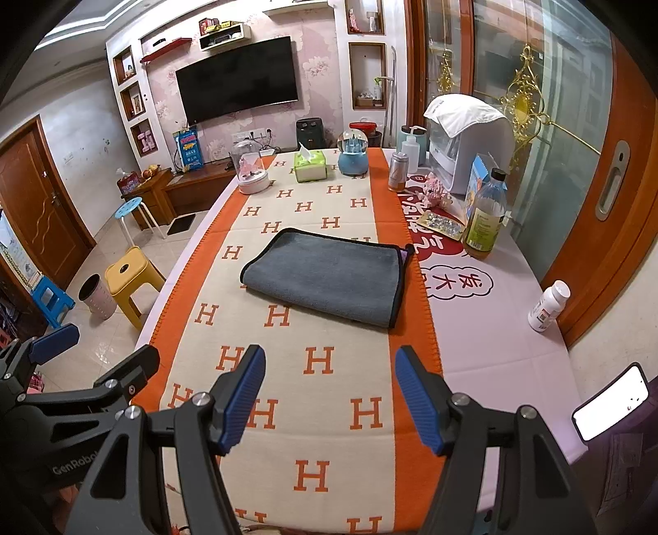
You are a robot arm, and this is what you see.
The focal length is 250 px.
what's the real distance the surface at (216, 333) to the surface at (170, 233)
(Unit: metres)
Answer:
Around 2.14 meters, point to point.
Tell me how far into the scene the surface at (216, 333) sits, measured from the camera. (Unit: metres)
Answer:
It's 0.41 meters away.
If you measured straight from the surface at (359, 290) to the surface at (451, 356) with a ruler, what would you get? (Unit: metres)
Answer:
It's about 0.19 meters.
How far does the camera sit from the surface at (451, 356)? (Unit: metres)
Answer:
Estimated at 0.35 meters.
